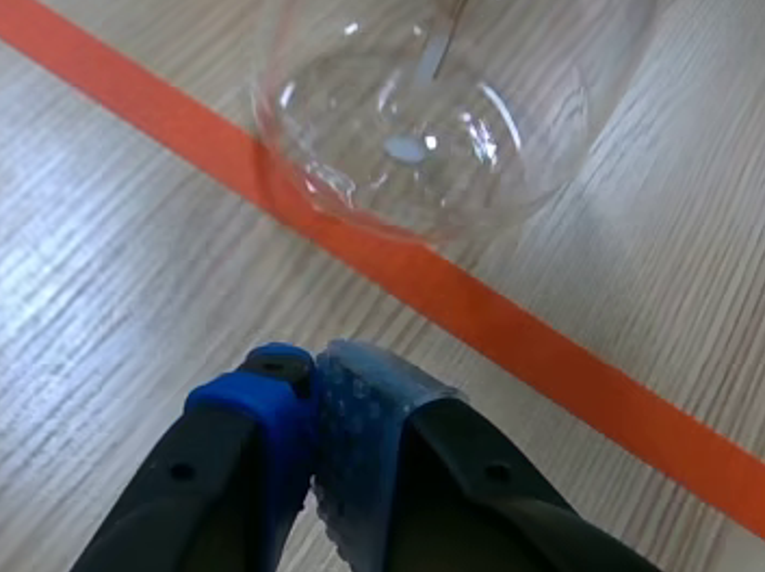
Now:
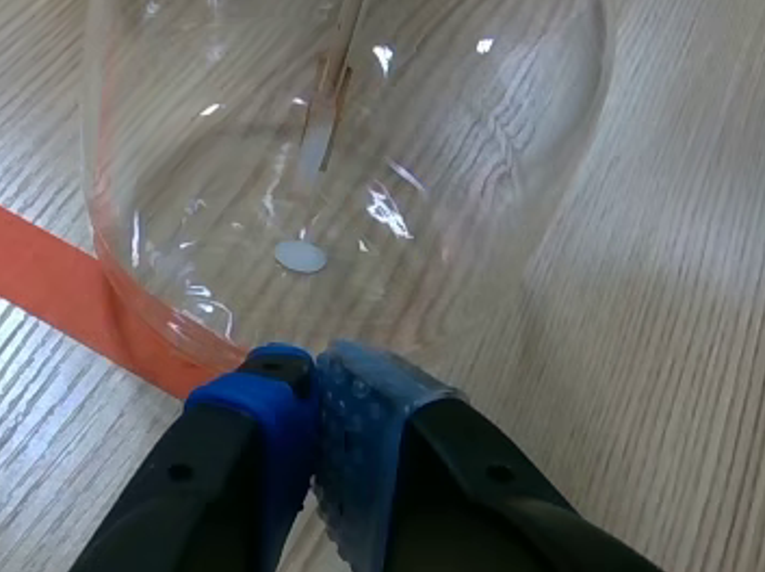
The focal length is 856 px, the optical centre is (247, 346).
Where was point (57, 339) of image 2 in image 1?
[218, 187]
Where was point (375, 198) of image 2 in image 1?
[468, 113]
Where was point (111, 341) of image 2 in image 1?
[258, 194]
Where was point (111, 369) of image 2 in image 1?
[258, 213]
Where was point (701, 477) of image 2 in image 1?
[705, 342]
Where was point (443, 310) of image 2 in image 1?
[514, 200]
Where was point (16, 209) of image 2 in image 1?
[188, 92]
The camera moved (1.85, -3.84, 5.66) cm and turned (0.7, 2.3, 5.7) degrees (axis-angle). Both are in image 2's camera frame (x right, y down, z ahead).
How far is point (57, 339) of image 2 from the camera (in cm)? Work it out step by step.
In image 1: (218, 187)
Lens distortion: small
Corrected for the turn = (218, 187) rotated by (-0.7, -2.3, -5.7) degrees = (169, 203)
Parallax in y = 203 - 339 = -136 px
Pixels from centre = 203 - 346 = -143 px
Depth = (focal length * move down - pixels from centre * move ahead) / parallax = (856 * (-3.84) - (-143) * 5.66) / (-136) = (-3287.04 - (-809.38)) / (-136) = -2477.66 / (-136) = 18.2 cm
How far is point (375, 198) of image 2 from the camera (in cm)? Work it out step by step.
In image 1: (468, 113)
Lens distortion: small
Corrected for the turn = (468, 113) rotated by (-0.7, -2.3, -5.7) degrees = (408, 107)
Parallax in y = 107 - 198 = -91 px
Pixels from centre = 107 - 346 = -239 px
Depth = (focal length * move down - pixels from centre * move ahead) / parallax = (856 * (-3.84) - (-239) * 5.66) / (-91) = (-3287.04 - (-1352.74)) / (-91) = -1934.3 / (-91) = 21.3 cm
